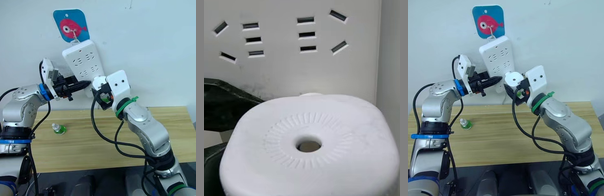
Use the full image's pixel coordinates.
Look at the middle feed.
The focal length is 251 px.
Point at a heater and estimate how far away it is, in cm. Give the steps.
Position in the image: (309, 174)
Edge pixels: (222, 184), (398, 184)
Size in the image = 398 − 222 = 176 px
True size ≈ 5.2 cm
Distance = focal length × true size / size in the image = 251 × 5.2 / 176 = 7.4 cm
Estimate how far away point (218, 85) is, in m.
0.116
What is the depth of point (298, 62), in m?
0.118
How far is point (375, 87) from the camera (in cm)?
12.5
